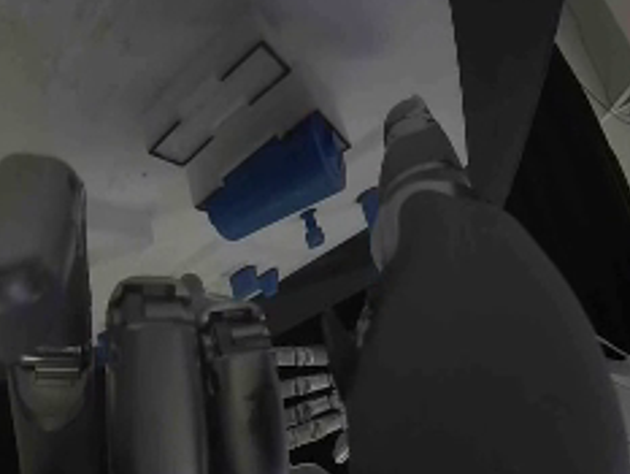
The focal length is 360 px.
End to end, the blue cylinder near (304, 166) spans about 59 mm.
